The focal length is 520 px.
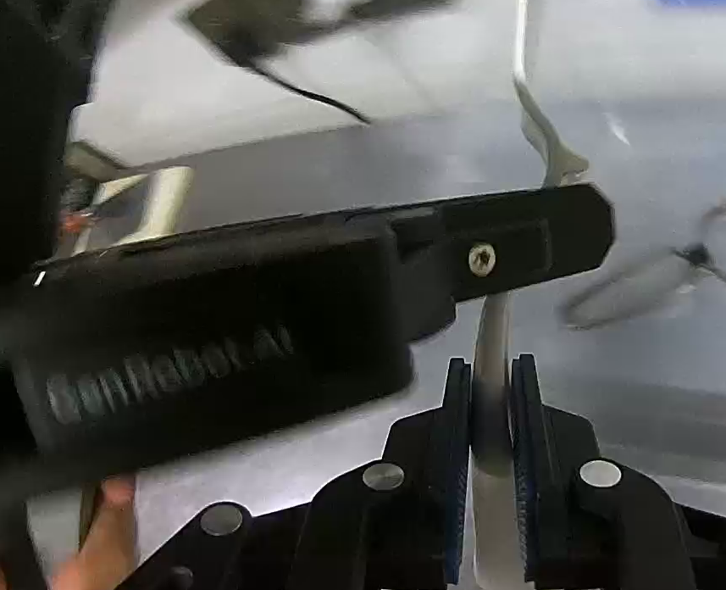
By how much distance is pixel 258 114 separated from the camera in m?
0.644

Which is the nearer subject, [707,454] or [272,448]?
[707,454]

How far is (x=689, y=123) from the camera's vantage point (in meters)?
0.308

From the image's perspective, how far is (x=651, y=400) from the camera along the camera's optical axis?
290mm

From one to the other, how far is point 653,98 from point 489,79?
14.0cm

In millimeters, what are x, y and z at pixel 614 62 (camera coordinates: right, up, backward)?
(176, 166, -314)

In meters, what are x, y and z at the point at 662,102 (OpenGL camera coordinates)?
(0.221, 0.143, -0.324)

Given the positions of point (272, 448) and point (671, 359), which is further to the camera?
point (272, 448)

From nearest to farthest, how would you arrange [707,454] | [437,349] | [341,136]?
[707,454] < [437,349] < [341,136]

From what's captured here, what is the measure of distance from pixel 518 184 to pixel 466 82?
10.8 centimetres

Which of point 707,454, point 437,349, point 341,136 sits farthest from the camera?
point 341,136

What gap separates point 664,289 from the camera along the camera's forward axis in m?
0.300

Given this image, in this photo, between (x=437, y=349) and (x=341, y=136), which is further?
(x=341, y=136)

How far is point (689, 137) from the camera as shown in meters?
0.306

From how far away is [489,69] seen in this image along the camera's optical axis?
0.392m

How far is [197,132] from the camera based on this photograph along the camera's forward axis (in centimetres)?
75.1

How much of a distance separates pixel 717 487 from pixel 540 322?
16.9 cm

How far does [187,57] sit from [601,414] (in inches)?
22.22

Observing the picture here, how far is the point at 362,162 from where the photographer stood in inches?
19.91

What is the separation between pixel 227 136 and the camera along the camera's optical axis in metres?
0.693

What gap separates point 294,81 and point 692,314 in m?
0.450

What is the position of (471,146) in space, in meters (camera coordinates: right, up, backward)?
(0.092, 0.128, -0.430)

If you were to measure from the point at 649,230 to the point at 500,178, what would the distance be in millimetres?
133
